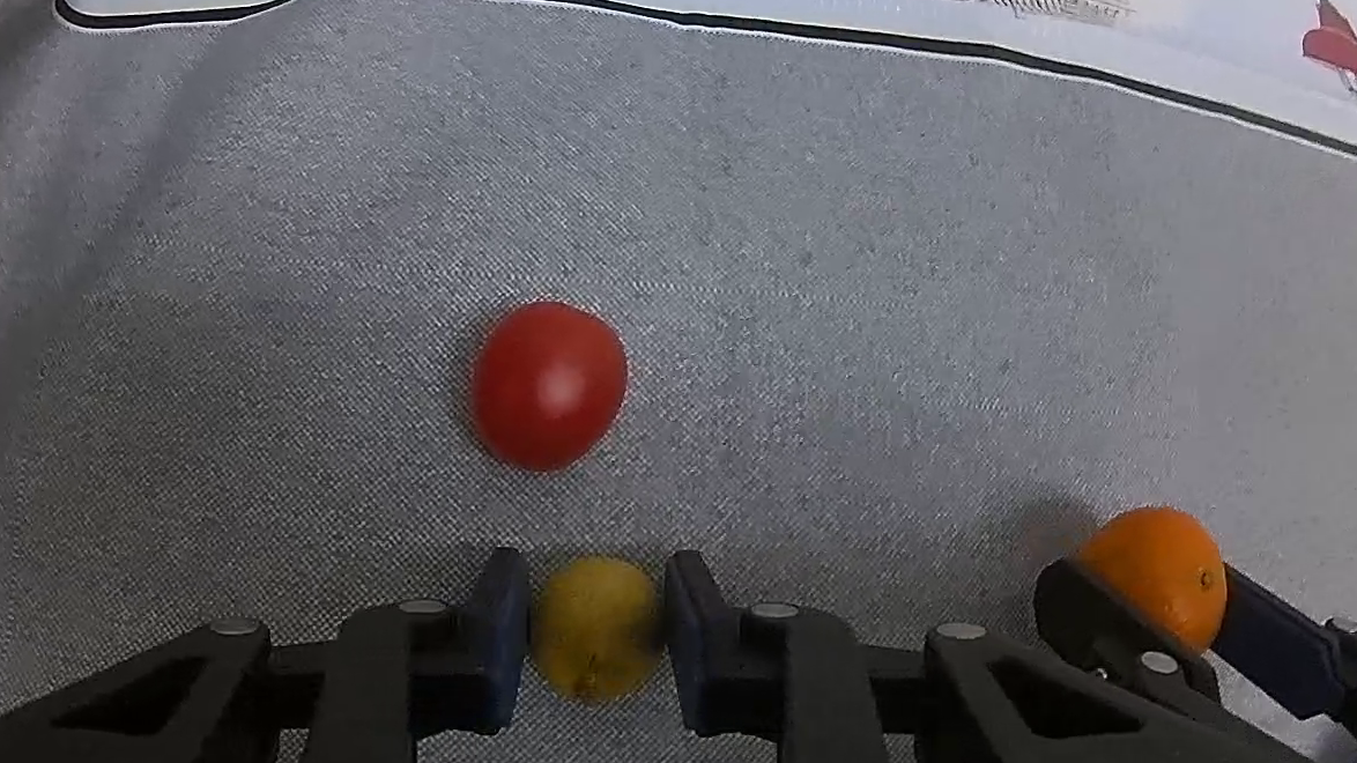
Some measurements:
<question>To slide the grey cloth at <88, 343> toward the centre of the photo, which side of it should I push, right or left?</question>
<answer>Left</answer>
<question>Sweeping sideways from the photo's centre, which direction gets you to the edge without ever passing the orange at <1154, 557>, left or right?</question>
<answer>Left</answer>
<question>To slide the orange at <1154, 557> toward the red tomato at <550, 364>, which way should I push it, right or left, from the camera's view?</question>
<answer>Left</answer>
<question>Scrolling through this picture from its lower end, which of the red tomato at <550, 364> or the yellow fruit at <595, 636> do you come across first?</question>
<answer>The yellow fruit</answer>
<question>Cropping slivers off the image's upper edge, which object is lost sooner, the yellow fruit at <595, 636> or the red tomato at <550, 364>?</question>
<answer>The red tomato</answer>
